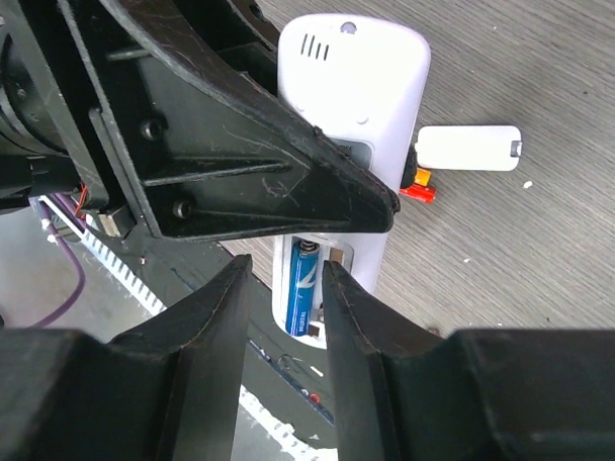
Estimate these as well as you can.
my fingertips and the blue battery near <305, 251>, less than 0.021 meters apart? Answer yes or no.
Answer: yes
